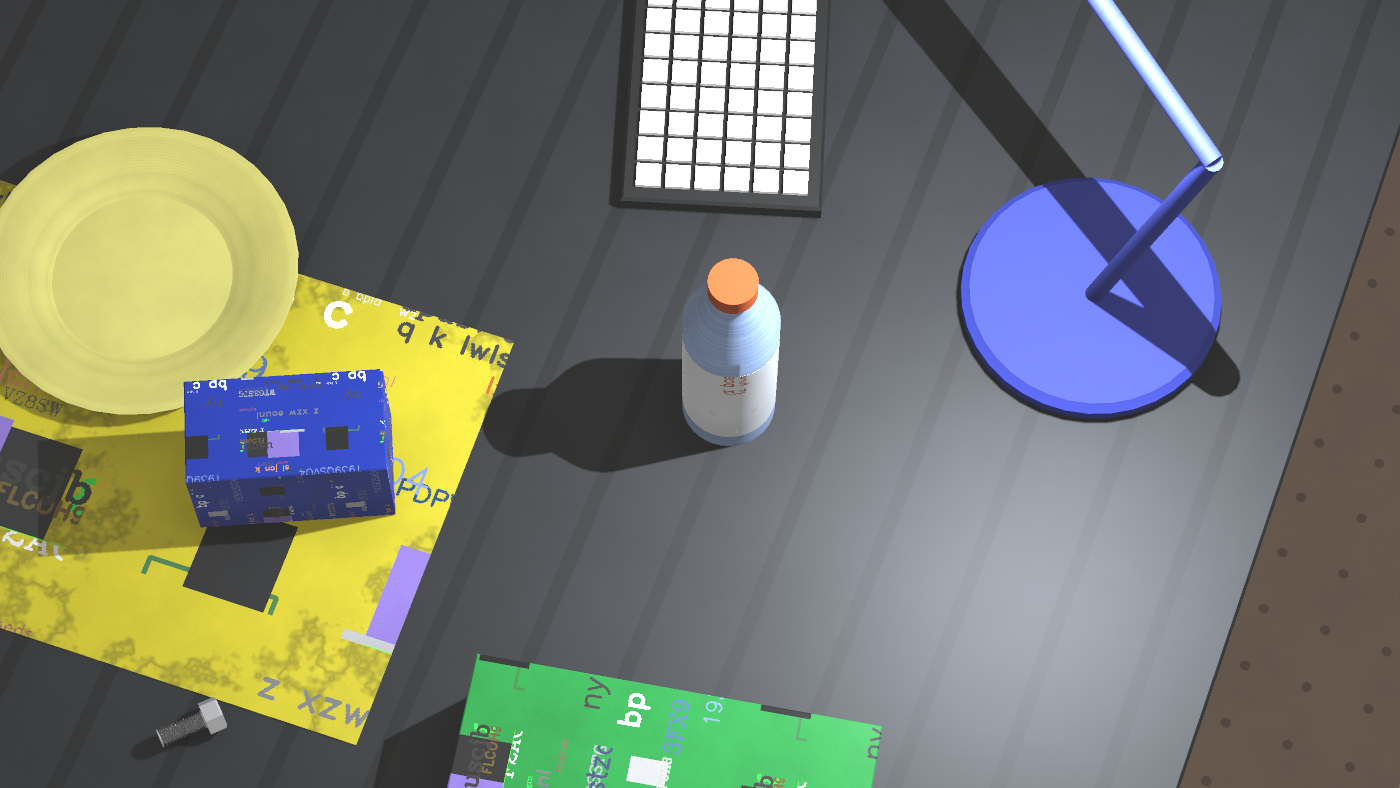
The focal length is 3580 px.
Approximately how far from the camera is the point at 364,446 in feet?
7.099

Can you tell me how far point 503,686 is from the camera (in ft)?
6.938

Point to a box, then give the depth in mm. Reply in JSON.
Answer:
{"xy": [289, 448], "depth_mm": 2163}

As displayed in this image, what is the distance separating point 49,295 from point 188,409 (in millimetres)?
166

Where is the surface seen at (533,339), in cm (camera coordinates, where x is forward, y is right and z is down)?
(227.7, -10.6, -3.5)

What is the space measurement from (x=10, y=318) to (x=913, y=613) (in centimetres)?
60.0

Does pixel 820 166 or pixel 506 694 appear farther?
pixel 820 166

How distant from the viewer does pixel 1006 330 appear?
2.262 m

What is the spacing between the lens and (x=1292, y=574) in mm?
2997

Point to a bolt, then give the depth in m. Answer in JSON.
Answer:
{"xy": [193, 723], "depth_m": 2.162}

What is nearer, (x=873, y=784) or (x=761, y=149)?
(x=873, y=784)

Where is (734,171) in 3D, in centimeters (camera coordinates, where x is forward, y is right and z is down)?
(230.6, 2.2, -14.4)

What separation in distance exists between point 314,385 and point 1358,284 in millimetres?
1230

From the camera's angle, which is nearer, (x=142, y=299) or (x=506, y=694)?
(x=506, y=694)

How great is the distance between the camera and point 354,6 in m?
2.371

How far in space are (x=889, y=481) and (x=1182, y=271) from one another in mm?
234

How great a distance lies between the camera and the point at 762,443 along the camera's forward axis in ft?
7.382

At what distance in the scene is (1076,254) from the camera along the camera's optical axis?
89.90 inches

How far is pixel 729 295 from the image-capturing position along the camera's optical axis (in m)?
2.090
